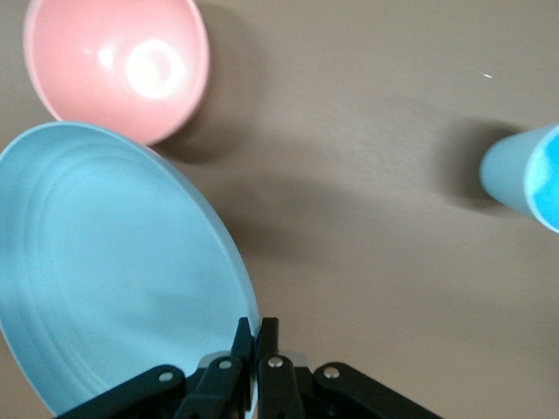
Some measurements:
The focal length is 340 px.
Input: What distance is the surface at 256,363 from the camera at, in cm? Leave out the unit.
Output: 13.4
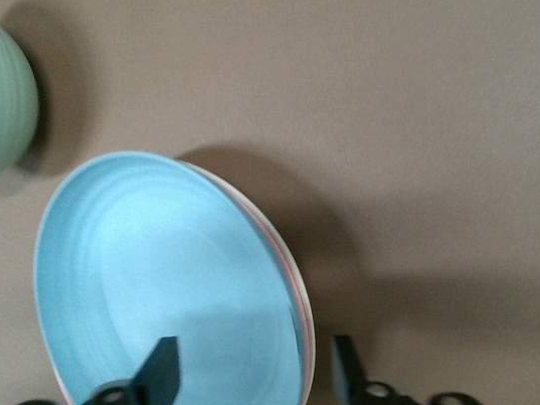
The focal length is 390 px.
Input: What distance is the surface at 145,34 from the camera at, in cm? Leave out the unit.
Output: 26.2
